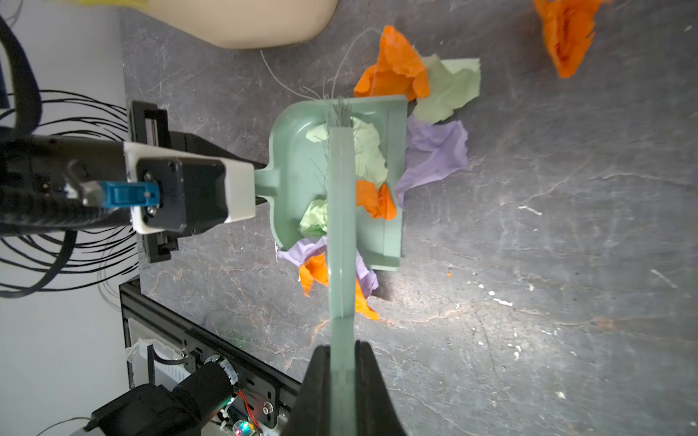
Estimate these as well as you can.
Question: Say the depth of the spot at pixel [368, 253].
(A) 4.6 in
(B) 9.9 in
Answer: (B)

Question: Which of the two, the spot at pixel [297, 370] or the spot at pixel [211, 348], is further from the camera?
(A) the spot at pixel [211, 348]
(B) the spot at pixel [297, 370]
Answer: (A)

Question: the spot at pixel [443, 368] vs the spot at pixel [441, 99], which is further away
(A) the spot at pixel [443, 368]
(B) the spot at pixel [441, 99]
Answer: (A)

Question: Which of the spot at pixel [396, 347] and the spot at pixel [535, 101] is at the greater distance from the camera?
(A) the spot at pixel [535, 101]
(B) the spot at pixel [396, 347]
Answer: (B)

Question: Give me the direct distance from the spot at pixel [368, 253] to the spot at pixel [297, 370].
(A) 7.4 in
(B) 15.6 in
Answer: (A)

